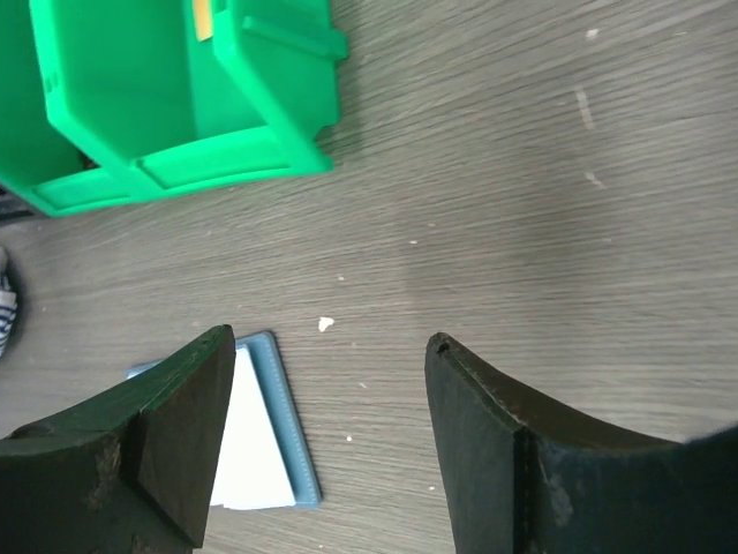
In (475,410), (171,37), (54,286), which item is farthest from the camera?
(54,286)

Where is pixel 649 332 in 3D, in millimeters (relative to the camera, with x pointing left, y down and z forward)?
(-100, 20, 184)

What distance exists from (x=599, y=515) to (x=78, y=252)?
41.7 centimetres

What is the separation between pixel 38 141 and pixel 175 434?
31.4cm

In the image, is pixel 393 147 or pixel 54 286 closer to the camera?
pixel 393 147

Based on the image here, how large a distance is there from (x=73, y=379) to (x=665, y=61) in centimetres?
46.3

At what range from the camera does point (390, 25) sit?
21.9 cm

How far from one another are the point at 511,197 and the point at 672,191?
54mm

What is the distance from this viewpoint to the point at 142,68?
0.841 ft

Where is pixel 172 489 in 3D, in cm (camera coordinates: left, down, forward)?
(3.8, 4.1, 9.3)

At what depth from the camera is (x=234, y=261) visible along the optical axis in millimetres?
290

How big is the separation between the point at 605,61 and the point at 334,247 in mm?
137

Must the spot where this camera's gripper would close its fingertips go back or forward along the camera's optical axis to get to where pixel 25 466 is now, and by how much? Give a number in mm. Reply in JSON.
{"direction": "back", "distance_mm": 100}

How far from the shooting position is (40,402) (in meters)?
0.46

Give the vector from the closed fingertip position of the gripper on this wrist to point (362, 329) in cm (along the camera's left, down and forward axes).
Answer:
(-0.9, 0.6, 10.1)

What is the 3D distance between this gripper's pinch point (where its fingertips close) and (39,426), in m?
0.08

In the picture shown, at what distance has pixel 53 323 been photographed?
422 mm

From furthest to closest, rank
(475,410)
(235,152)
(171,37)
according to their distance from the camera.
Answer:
(171,37) → (235,152) → (475,410)

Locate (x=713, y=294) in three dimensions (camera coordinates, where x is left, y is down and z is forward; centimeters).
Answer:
(-11.5, 0.6, 17.3)

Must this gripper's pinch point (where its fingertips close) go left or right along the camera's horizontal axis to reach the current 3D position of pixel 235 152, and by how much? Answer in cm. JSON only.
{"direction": "left", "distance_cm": 4.8}

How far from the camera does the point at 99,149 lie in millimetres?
241

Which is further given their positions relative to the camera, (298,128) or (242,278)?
(242,278)

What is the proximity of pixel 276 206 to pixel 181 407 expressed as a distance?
0.18 meters

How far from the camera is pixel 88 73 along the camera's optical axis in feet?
0.76

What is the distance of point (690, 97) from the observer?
16.8 centimetres

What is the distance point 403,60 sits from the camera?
21.8cm

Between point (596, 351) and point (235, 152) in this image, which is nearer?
point (596, 351)
